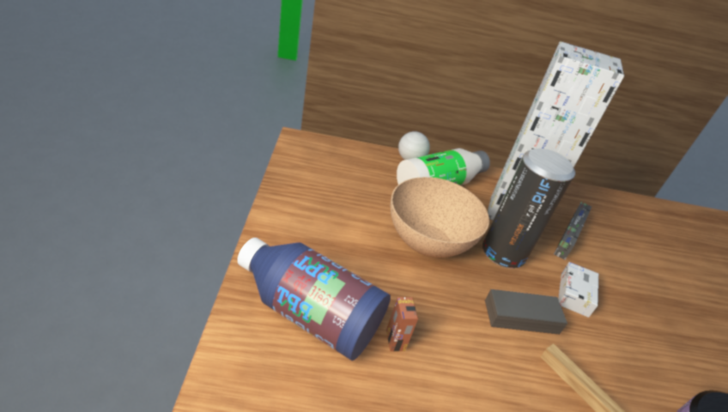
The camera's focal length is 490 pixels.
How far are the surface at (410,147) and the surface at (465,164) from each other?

~78 mm

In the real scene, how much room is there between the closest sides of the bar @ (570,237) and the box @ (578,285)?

~28 mm

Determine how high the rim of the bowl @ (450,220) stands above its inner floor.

~49 mm

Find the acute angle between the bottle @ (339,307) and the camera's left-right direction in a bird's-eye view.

~31°

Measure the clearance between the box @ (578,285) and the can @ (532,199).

~42 mm

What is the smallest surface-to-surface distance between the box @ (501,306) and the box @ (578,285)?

~13 mm

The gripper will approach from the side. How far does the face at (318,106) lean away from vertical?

~0°

